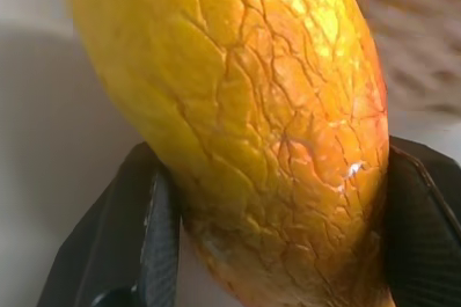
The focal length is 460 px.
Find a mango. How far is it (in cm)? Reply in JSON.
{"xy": [233, 77], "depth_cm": 6.3}
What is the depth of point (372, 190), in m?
0.073
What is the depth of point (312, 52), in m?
0.065
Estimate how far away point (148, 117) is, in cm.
6.9
